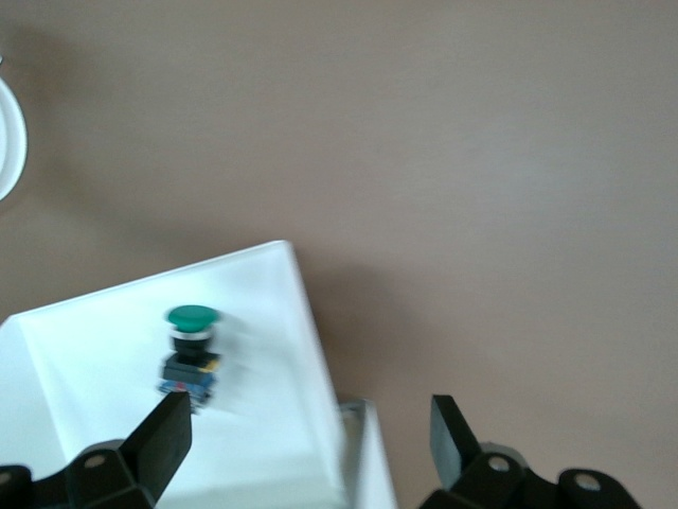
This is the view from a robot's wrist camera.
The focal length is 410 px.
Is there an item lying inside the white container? Yes, there is.
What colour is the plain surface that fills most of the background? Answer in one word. Brown
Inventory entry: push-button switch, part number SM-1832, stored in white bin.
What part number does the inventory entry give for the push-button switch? SM-1832
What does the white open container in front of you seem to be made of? White plastic
In this image, which is closer: the spot located at (86,391) or the button located at (191,350)? the button
